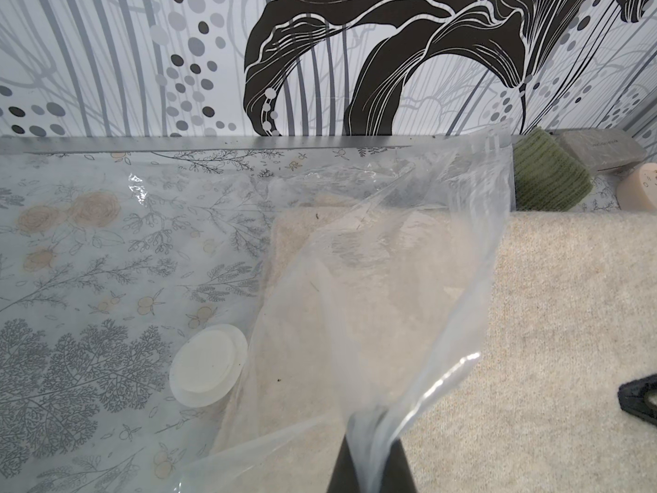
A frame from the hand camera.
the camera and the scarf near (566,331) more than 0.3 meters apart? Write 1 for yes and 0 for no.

0

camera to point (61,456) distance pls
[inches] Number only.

9.2

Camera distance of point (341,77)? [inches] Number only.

14.5

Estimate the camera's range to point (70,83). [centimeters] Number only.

33.3

